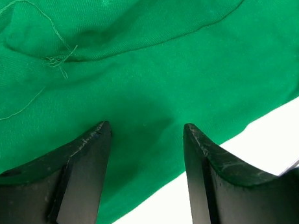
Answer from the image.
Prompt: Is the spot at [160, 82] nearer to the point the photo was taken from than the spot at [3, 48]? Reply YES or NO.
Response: NO.

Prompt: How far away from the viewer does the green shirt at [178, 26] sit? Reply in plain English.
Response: Looking through the camera, the green shirt at [178, 26] is about 14.6 centimeters away.

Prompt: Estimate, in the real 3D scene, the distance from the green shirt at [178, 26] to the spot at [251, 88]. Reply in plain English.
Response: The distance of the green shirt at [178, 26] from the spot at [251, 88] is about 7.2 centimeters.

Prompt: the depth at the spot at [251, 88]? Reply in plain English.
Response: The distance between the lens and the spot at [251, 88] is 17.8 centimeters.

